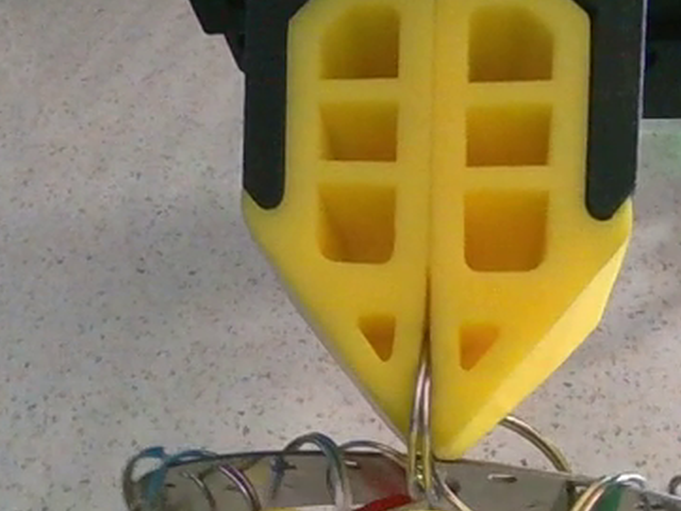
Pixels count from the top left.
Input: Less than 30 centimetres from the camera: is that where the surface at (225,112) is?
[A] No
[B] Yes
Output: A
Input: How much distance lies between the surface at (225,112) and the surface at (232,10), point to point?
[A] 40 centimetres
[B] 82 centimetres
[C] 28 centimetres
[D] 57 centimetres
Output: A
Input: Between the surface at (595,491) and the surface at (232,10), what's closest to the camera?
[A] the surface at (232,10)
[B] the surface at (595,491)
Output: B
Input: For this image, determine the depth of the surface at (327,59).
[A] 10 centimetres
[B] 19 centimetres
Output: A
